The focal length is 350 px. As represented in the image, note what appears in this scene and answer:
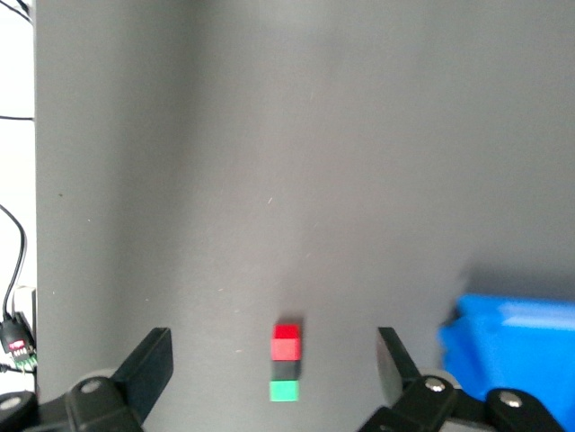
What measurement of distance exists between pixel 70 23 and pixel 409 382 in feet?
1.636

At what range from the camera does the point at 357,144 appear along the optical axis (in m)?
0.443

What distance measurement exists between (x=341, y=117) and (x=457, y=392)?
0.378 m

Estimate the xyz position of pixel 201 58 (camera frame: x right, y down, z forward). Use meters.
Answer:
(-0.106, -0.190, 0.415)

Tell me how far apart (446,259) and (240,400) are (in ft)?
1.220

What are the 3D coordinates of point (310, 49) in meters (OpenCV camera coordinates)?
(0.025, -0.201, 0.415)

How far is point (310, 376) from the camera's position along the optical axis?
0.523 m

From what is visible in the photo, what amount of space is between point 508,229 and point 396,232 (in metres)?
0.156

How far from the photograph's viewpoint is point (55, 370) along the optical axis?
512mm

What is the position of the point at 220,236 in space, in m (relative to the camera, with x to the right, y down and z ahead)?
(-0.093, 0.025, 0.468)

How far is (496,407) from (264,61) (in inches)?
16.21

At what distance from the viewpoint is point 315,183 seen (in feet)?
1.488

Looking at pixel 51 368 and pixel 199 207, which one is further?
pixel 51 368

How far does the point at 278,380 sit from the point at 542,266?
0.410 metres

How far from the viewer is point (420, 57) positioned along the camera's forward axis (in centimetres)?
42.0

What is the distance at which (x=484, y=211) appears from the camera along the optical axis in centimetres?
46.6

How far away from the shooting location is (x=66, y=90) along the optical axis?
419 millimetres

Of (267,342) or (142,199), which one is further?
(267,342)

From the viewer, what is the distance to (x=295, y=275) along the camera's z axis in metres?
0.484

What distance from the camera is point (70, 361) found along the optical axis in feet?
1.669

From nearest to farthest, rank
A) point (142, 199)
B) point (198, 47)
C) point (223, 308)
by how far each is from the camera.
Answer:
point (198, 47)
point (142, 199)
point (223, 308)

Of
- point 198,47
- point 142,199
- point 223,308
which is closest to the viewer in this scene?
point 198,47
